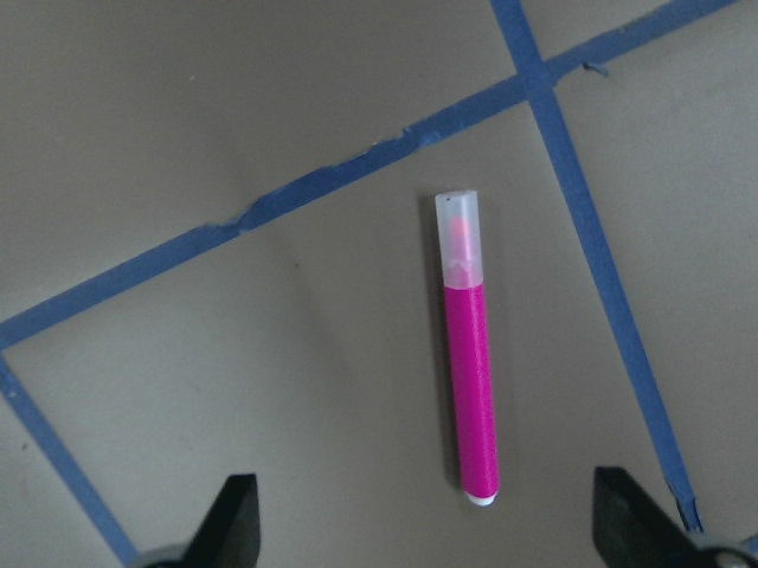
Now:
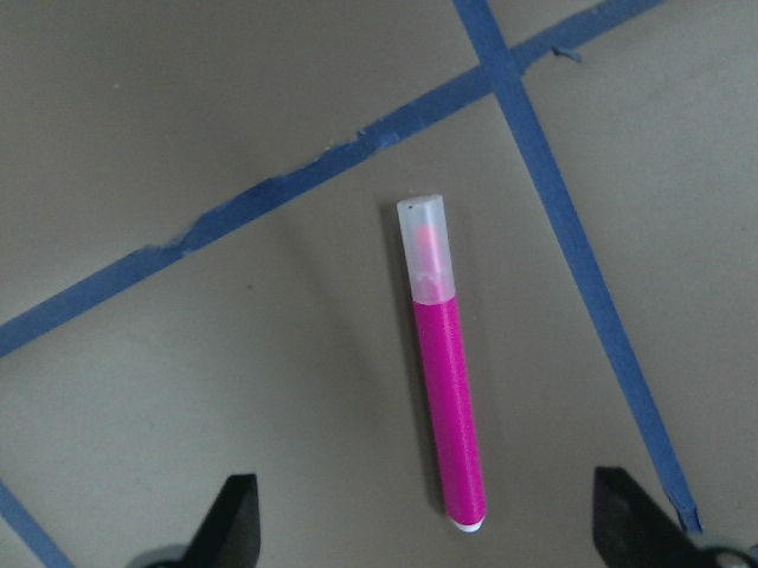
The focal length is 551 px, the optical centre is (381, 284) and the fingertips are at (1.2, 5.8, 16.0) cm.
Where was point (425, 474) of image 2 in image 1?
[443, 449]
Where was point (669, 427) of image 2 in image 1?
[673, 419]
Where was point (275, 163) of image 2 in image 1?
[328, 155]
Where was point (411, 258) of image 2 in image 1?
[445, 246]
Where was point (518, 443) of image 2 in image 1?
[532, 425]
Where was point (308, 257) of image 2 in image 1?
[351, 241]
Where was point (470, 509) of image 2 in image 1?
[484, 482]
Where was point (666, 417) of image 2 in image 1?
[670, 408]
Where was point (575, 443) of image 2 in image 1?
[584, 428]
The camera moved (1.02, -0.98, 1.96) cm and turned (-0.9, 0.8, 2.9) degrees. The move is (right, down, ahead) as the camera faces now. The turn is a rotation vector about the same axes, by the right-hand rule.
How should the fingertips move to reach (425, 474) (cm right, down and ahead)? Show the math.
Same point in image 1: (443, 449)
Lens distortion: small
Without the rotation = (443, 449) rotated by (0.9, -0.8, -2.9) degrees = (443, 436)
Disparity in y = 436 − 474 = -38 px
Pixels from centre = 436 − 284 = 152 px
Depth = (focal length × move down − pixels from centre × move ahead) ÷ disparity = (551 × (-0.98) − 152 × 1.96) ÷ (-38) = (-539.98 − 297.92) ÷ (-38) = -837.9 ÷ (-38) = 22.1 cm
Right of the camera = (x − centre x) × depth ÷ focal length = (425 − 381) × 22.1 ÷ 551 = 1.8 cm
Down from the camera = (y − centre y) × depth ÷ focal length = (474 − 284) × 22.1 ÷ 551 = 7.6 cm
From the fingertips = (right, down, depth) − fingertips = (1.8, 7.6, 22.1) − (1.2, 5.8, 16.0) = (0.6, 1.8, 6.1) cm
Would closing now pinch that exact spot? no
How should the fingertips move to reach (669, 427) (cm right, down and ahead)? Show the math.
Same point in image 1: (673, 419)
Lens distortion: small
Without the rotation = (673, 419) rotated by (0.9, -0.8, -2.9) degrees = (668, 394)
Disparity in y = 394 − 427 = -33 px
Pixels from centre = 394 − 284 = 110 px
Depth = (focal length × move down − pixels from centre × move ahead) ÷ disparity = (551 × (-0.98) − 110 × 1.96) ÷ (-33) = (-539.98 − 215.6) ÷ (-33) = -755.58 ÷ (-33) = 22.9 cm
Right of the camera = (x − centre x) × depth ÷ focal length = (669 − 381) × 22.9 ÷ 551 = 12.0 cm
Down from the camera = (y − centre y) × depth ÷ focal length = (427 − 284) × 22.9 ÷ 551 = 5.9 cm
From the fingertips = (right, down, depth) − fingertips = (12.0, 5.9, 22.9) − (1.2, 5.8, 16.0) = (10.8, 0.1, 6.9) cm
Would closing now pinch that exact spot? no
